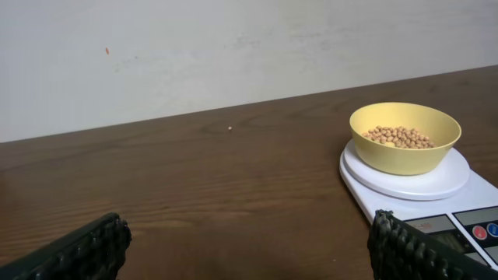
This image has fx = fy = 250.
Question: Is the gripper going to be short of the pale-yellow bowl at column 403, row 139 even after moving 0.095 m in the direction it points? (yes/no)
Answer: Yes

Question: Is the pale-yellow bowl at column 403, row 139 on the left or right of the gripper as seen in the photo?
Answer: Right

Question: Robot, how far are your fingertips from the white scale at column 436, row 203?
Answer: 27.0 cm

